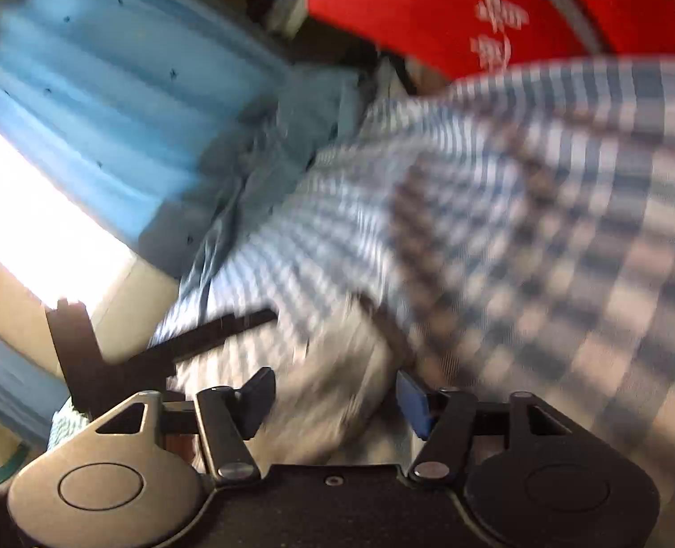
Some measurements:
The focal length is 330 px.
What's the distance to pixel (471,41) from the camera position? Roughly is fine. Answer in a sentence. From the lens, pixel (471,41) is about 277 millimeters away.
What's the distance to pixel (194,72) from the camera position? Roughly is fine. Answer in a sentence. From the lens, pixel (194,72) is about 1078 millimeters away.
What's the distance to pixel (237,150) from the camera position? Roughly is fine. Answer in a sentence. From the lens, pixel (237,150) is about 1223 millimeters away.
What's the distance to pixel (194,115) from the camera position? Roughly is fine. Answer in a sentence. From the lens, pixel (194,115) is about 1117 millimeters away.
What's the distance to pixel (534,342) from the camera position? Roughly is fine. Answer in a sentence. From the lens, pixel (534,342) is about 151 millimeters away.
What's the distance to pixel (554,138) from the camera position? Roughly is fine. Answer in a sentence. From the lens, pixel (554,138) is about 209 millimeters away.
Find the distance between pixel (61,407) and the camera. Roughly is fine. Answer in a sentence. Looking through the camera, pixel (61,407) is about 1103 millimeters away.
